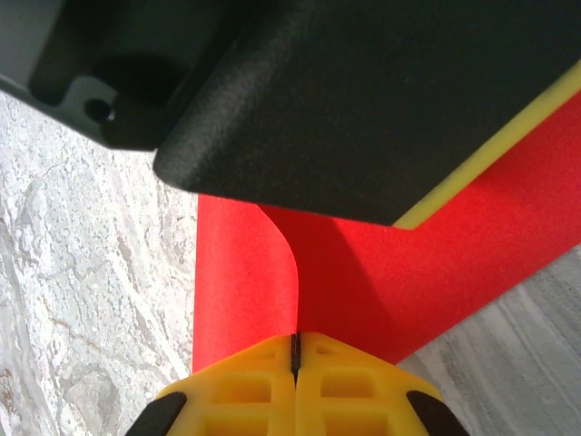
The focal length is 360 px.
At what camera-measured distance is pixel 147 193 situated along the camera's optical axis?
5.41 inches

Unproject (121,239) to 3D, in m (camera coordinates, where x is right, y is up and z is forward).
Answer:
(-0.070, -0.009, 0.144)

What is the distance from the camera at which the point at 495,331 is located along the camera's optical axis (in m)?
0.085

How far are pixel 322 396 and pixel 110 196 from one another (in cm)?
12.2

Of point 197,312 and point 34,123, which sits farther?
point 34,123

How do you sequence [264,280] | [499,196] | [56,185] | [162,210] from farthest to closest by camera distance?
[56,185] > [162,210] > [264,280] > [499,196]

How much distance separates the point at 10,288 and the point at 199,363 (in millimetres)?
134

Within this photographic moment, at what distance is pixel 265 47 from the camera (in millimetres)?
37

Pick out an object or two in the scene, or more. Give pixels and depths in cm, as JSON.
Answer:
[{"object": "sheet", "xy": [245, 291], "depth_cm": 10.0}]

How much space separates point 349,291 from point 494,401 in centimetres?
4.4

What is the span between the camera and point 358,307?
3.41 inches

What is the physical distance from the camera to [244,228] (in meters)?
0.103

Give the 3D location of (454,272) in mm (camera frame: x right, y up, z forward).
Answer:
(35, -12, 77)

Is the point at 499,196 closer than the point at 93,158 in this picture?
Yes

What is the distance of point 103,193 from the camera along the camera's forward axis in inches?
5.87

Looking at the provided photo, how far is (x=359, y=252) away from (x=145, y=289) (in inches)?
3.59

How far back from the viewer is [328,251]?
91 mm

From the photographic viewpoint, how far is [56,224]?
163mm
